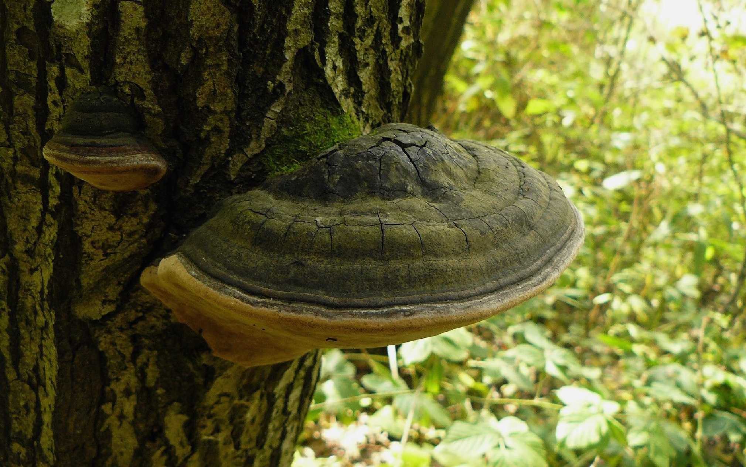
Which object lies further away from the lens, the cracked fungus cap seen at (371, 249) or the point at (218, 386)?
The point at (218, 386).
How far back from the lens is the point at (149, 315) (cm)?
39.8cm.
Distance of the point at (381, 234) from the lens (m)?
0.310m.
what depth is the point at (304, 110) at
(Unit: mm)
395mm.
